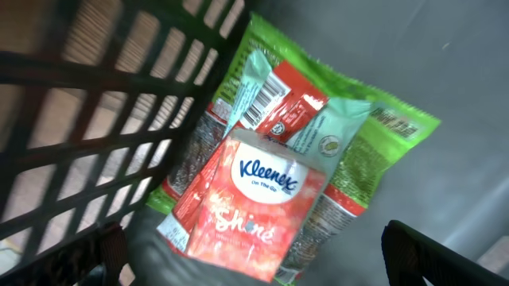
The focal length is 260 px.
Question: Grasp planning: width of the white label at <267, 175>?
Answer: 2.5 cm

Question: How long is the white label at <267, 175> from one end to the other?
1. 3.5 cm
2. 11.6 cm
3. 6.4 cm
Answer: 1

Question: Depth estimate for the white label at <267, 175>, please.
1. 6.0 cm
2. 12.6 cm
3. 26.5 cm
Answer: 2

